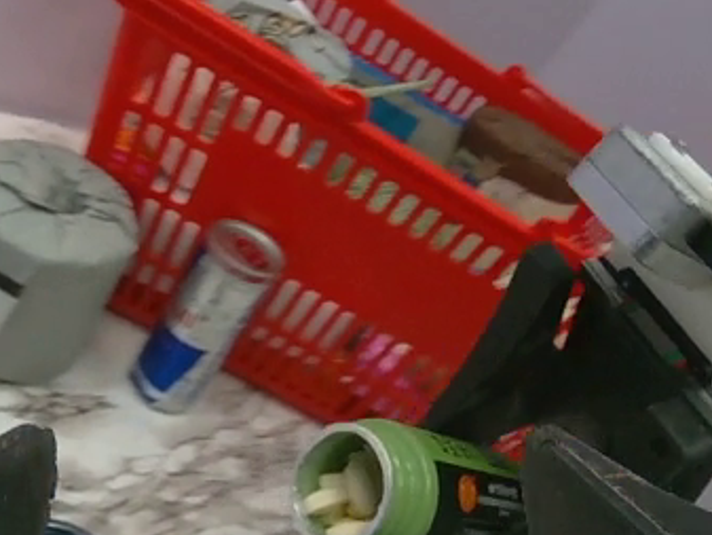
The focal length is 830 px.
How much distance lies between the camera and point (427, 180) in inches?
19.55

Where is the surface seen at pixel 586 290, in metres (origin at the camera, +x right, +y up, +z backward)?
(0.083, -0.009, -0.303)

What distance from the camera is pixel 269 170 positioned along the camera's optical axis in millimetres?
516

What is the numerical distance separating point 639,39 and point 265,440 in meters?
0.660

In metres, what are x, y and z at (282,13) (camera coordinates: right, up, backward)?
(-0.057, 0.191, -0.645)

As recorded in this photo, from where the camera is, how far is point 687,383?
0.864 feet

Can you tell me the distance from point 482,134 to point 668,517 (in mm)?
618

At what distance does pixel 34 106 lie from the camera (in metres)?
0.750

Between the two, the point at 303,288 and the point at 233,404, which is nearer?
the point at 303,288

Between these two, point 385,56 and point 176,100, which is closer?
point 176,100

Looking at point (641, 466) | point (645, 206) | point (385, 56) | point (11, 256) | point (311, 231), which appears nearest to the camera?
point (645, 206)

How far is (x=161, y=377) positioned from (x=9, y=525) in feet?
1.387

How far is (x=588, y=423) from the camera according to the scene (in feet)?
1.013

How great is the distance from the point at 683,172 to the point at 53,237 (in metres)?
0.337

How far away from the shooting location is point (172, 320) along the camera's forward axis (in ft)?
1.722

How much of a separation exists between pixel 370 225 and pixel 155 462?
0.673ft

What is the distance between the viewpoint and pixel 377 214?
522mm

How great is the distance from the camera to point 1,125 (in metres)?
0.709

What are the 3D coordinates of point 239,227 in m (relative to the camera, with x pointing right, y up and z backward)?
(-0.074, 0.025, -0.527)

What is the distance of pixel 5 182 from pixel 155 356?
0.484 feet

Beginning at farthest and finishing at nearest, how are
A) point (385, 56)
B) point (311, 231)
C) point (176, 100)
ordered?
point (385, 56) → point (311, 231) → point (176, 100)

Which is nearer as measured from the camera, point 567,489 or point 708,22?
point 567,489

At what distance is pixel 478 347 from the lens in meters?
0.319
